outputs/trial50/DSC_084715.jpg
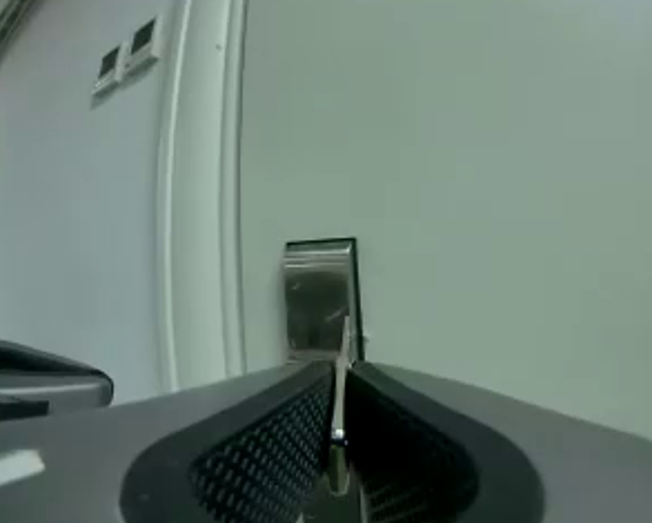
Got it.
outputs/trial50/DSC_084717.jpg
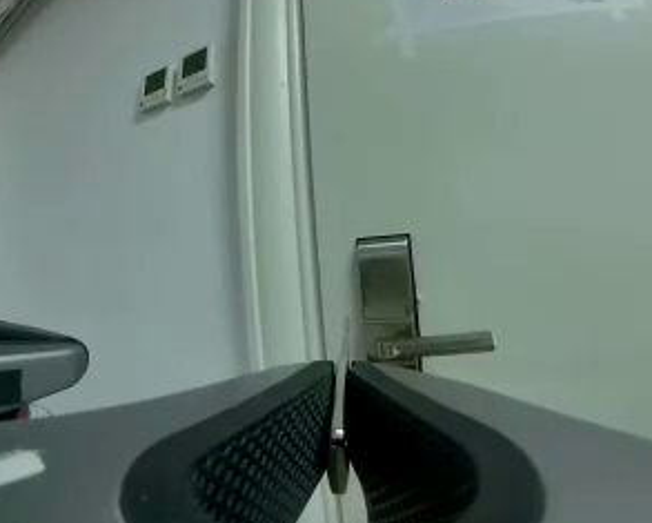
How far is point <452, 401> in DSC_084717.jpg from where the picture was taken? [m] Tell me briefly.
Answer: 0.084 m from the camera.
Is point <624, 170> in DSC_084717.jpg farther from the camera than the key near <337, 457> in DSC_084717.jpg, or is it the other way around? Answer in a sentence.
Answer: My answer is point <624, 170> in DSC_084717.jpg.
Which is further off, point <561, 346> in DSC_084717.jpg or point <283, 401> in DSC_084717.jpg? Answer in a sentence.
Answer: I think point <561, 346> in DSC_084717.jpg.
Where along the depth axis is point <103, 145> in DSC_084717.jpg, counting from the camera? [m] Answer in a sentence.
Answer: I'd estimate 0.651 m.
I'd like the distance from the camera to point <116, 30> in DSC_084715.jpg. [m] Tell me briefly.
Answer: Maybe 0.495 m.
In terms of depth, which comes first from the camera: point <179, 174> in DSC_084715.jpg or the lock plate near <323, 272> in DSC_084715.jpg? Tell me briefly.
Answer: Should be the lock plate near <323, 272> in DSC_084715.jpg.
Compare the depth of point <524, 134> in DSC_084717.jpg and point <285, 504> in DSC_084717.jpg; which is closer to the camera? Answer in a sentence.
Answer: It looks like point <285, 504> in DSC_084717.jpg is nearer.
